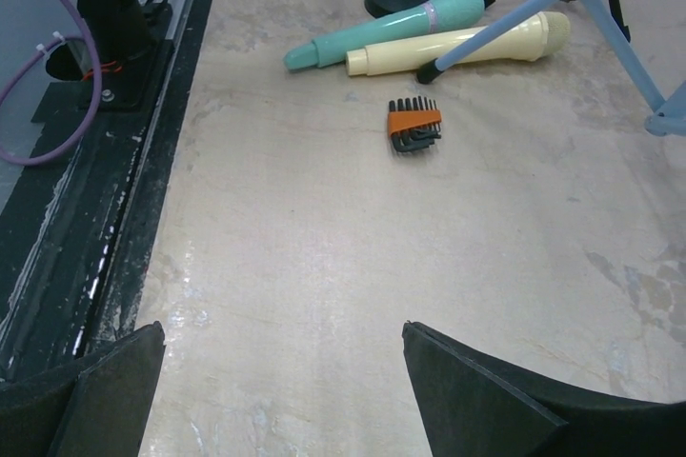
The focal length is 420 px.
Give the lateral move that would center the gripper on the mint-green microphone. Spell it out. Right five centimetres.
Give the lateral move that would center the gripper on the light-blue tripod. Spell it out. Right thirty-one centimetres.
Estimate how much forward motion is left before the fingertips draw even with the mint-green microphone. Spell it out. Thirty-nine centimetres.
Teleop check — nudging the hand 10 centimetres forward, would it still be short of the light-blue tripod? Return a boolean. True
